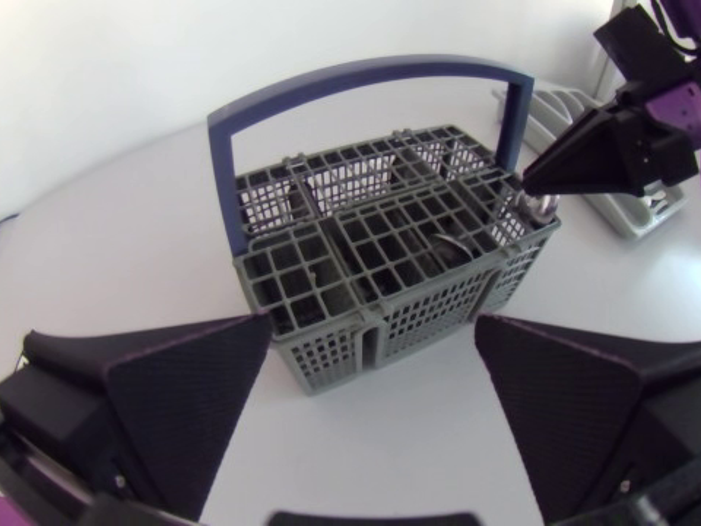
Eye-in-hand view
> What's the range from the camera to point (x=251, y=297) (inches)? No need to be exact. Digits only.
7
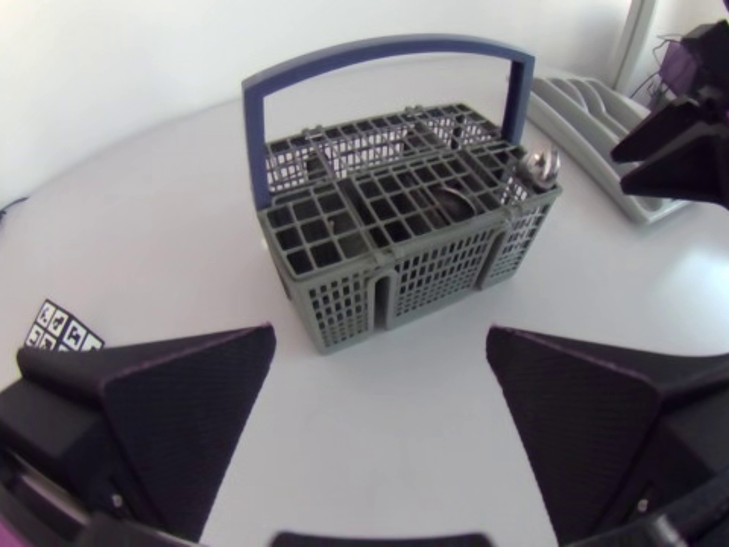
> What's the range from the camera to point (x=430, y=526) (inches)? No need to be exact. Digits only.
8
